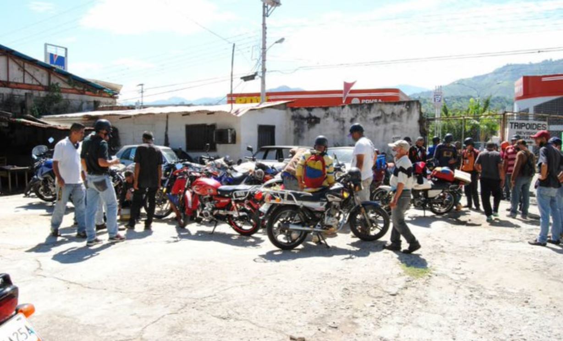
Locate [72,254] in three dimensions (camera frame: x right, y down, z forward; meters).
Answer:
(-2.98, 1.20, 5.98)

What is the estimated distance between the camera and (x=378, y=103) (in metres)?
15.9

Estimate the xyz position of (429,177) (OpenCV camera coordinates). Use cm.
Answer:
(329, 15, 931)

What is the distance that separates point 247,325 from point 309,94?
26795mm

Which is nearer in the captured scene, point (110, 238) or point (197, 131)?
point (110, 238)

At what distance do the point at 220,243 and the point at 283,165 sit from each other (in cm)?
430

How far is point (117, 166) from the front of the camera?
32.0 feet

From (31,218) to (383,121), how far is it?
1176 centimetres

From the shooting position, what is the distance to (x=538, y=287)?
478cm

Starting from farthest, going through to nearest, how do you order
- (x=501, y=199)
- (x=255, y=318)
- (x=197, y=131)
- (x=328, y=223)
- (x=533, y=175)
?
(x=197, y=131) → (x=501, y=199) → (x=533, y=175) → (x=328, y=223) → (x=255, y=318)

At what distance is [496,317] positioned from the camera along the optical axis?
3.99 meters

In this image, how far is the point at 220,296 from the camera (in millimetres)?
4434

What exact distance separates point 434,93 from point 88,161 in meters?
22.5

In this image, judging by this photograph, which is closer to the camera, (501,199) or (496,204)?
(496,204)

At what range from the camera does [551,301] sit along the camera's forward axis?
4.40 m

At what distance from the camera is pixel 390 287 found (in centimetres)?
474

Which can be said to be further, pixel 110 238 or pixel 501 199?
pixel 501 199

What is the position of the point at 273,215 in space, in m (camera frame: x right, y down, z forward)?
(-0.11, 0.68, 6.33)

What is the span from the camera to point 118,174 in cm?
893

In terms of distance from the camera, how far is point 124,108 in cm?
2397

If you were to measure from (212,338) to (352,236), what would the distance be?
412 centimetres

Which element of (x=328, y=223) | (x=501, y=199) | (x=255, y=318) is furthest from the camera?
(x=501, y=199)

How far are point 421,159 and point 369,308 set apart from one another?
7.12 m
